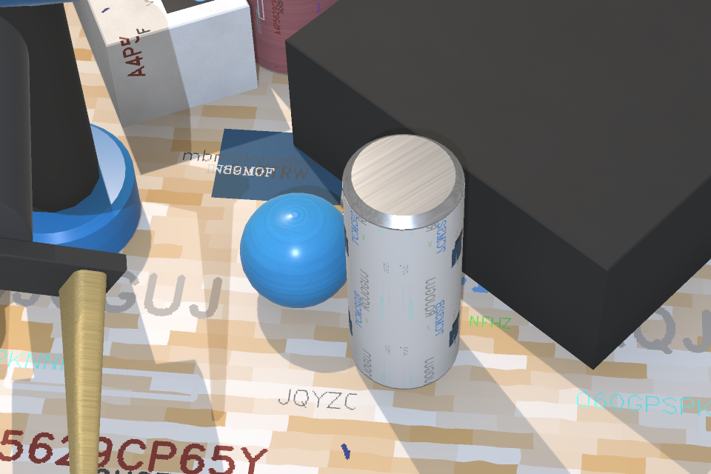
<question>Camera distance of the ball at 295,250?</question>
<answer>Around 83.9 centimetres.</answer>
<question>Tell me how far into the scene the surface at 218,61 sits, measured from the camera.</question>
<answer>Around 94.3 centimetres.</answer>
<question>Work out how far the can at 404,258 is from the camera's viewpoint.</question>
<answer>Somewhere near 76.2 centimetres.</answer>
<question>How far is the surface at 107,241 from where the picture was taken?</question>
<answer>The surface at 107,241 sits about 88.6 centimetres away.</answer>
